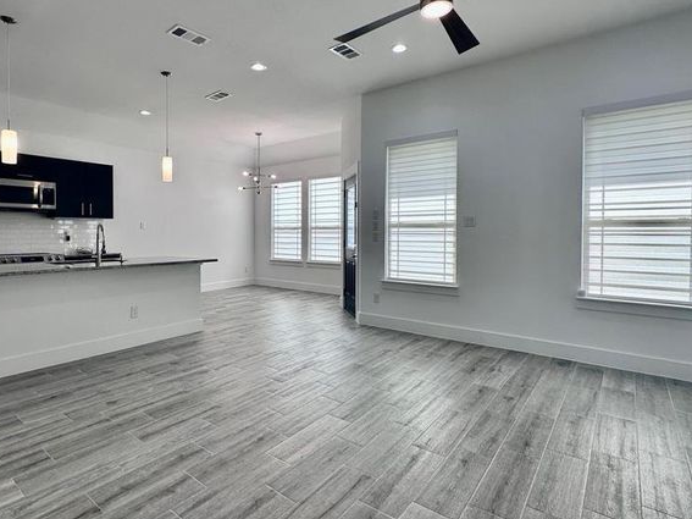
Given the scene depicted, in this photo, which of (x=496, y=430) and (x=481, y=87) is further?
(x=481, y=87)

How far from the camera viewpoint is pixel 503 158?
448 cm

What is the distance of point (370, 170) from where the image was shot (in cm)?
542

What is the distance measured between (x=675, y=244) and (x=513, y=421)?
7.60 ft

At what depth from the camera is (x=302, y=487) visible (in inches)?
80.4

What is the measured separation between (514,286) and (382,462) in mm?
2834

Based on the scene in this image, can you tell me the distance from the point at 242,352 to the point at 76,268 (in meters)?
1.85

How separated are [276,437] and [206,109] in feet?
15.7

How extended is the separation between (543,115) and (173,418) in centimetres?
440

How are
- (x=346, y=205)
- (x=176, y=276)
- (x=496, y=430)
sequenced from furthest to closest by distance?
(x=346, y=205)
(x=176, y=276)
(x=496, y=430)

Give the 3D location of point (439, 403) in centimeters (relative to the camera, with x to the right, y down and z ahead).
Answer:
(67, 106, 313)

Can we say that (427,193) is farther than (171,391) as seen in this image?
Yes

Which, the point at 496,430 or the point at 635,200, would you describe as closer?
the point at 496,430

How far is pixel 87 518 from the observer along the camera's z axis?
1701mm

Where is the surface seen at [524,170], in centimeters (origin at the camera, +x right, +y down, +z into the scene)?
(182, -95, 439)

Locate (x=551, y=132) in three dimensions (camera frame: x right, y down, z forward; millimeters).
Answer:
(2024, -1298, 4238)

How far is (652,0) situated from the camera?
342cm

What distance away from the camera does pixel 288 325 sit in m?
5.40

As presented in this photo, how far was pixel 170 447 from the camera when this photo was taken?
7.52 ft

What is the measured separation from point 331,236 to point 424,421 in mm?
5592

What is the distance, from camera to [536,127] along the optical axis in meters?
4.31

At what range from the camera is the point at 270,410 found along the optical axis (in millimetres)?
2833

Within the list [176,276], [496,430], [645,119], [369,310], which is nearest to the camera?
[496,430]
